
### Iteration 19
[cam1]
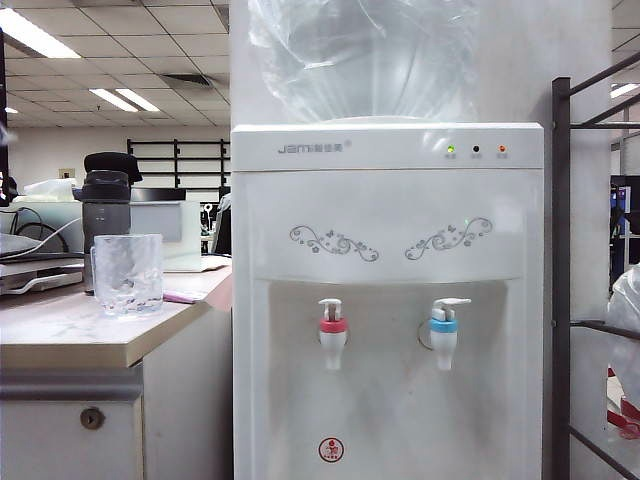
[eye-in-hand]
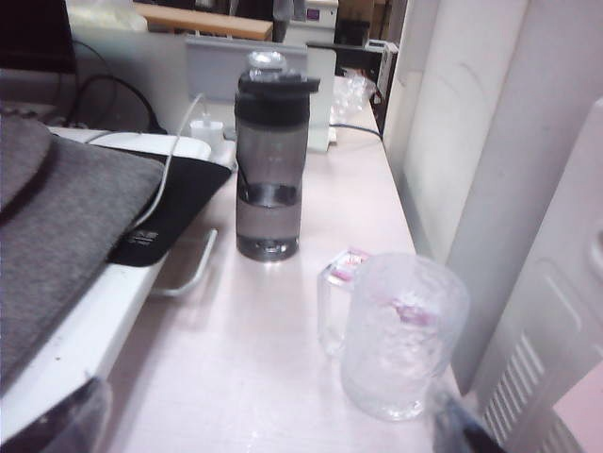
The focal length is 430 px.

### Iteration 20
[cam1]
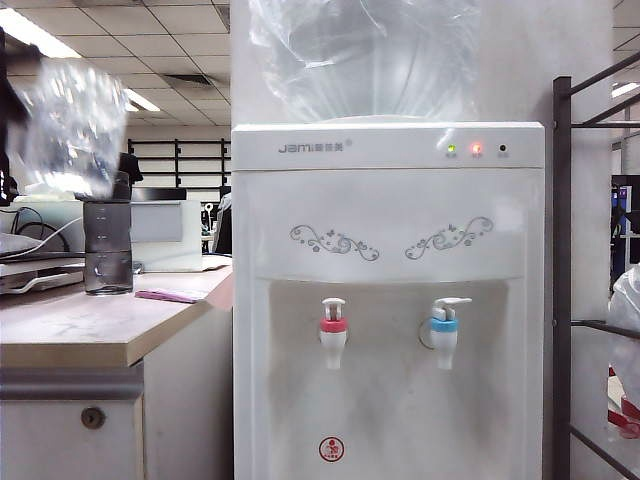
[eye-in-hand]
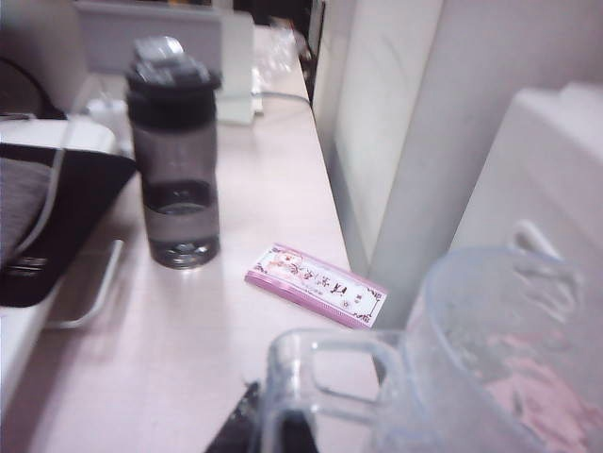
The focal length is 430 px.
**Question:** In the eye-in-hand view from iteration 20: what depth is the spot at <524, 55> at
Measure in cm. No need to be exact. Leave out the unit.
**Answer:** 35

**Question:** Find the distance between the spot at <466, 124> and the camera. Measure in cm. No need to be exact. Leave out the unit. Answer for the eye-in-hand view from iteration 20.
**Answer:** 38

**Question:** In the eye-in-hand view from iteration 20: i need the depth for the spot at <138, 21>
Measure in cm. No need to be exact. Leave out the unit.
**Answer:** 58

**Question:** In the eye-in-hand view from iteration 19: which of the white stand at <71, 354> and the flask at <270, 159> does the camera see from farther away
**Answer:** flask

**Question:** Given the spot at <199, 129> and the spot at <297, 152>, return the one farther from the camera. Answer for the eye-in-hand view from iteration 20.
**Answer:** spot at <297, 152>

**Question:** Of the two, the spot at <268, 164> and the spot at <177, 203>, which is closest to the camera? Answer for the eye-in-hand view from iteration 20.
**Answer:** spot at <177, 203>

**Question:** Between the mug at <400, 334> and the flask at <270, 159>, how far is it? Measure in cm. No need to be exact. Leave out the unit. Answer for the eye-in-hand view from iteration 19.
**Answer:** 21

